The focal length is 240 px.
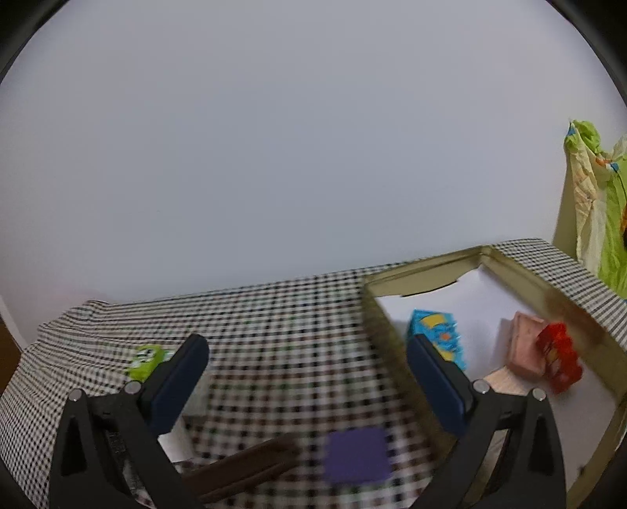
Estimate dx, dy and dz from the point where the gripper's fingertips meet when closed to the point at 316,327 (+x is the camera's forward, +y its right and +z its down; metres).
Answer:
(0.120, 0.010, 0.032)

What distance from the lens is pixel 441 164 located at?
293 millimetres

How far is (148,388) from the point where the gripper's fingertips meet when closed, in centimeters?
8.9

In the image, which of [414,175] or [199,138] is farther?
[414,175]

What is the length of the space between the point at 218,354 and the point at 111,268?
0.313 meters

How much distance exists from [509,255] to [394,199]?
24.1 cm

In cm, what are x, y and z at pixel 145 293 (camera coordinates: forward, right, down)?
(36.6, -29.7, 5.1)

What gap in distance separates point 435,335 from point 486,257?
6.94 inches

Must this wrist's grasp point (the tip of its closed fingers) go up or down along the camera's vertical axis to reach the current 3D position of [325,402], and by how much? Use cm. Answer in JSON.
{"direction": "down", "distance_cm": 7.4}

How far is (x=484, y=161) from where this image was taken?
28.7 centimetres

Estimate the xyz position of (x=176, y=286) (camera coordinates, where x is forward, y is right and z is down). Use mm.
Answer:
(363, -223, 35)

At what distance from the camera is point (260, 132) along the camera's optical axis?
268 millimetres

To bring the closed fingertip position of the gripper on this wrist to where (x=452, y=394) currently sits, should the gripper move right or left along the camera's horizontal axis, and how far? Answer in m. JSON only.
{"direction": "right", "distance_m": 0.048}

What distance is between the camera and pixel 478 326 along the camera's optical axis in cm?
19.6

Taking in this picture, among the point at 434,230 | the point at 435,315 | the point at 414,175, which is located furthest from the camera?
the point at 434,230

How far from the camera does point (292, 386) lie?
0.186 metres

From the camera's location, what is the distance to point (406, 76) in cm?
23.1

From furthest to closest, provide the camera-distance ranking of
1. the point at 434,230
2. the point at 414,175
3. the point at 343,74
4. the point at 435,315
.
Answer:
the point at 434,230 → the point at 414,175 → the point at 343,74 → the point at 435,315

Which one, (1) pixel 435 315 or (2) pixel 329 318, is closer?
(1) pixel 435 315

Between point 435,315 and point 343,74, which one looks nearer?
point 435,315

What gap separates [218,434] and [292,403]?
6.8 centimetres

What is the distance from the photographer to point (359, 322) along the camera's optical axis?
9.75 inches

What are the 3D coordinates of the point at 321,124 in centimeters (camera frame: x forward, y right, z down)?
(26.7, 1.8, -17.9)

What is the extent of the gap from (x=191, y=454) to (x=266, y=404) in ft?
0.260

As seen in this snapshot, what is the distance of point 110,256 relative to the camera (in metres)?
0.331

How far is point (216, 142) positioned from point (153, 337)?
10.68 inches

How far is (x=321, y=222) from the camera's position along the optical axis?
0.330 m
